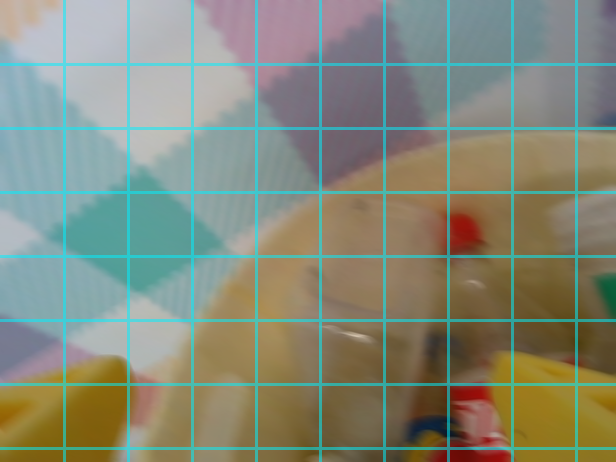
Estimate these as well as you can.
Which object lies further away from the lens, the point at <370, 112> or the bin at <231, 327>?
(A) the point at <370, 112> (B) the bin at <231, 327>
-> (A)
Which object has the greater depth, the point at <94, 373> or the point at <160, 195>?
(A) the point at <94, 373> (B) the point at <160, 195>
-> (B)
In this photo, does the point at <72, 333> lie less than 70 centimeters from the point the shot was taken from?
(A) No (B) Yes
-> (B)
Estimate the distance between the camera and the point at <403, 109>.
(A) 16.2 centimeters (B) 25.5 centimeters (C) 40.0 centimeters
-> (B)
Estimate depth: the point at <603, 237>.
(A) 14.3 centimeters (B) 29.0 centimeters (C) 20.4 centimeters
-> (A)
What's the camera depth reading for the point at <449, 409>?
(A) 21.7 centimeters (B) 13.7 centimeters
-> (A)
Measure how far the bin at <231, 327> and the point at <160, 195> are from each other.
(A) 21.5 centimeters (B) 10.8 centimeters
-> (B)
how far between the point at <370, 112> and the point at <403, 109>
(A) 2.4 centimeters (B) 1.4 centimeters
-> (A)
